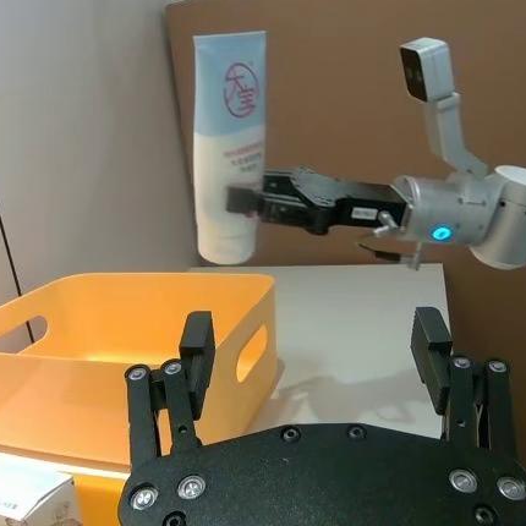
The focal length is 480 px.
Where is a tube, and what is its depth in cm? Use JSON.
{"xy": [229, 127], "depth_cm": 33.9}
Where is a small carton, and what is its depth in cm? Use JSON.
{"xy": [3, 494], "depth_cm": 26.6}
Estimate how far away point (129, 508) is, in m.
0.11
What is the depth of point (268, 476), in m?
0.12
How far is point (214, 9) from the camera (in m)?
0.84
